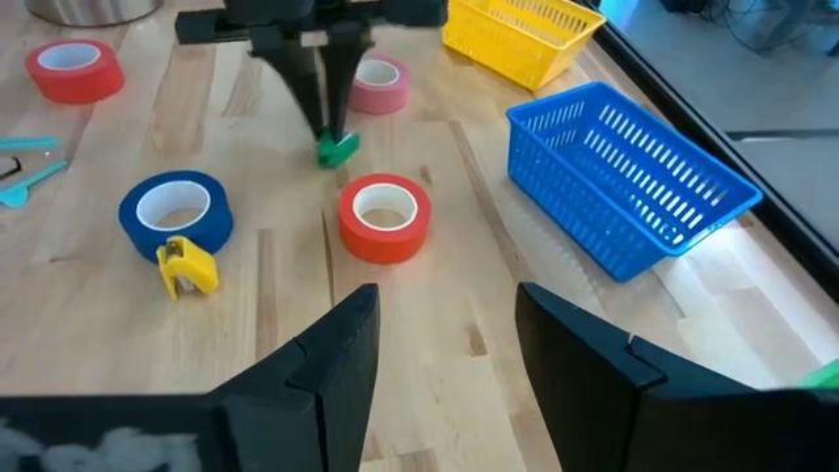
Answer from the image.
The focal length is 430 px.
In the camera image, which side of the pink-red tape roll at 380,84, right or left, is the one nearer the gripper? right
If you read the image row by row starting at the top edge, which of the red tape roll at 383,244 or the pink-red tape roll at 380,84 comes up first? the pink-red tape roll
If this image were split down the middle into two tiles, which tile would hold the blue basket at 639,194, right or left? right
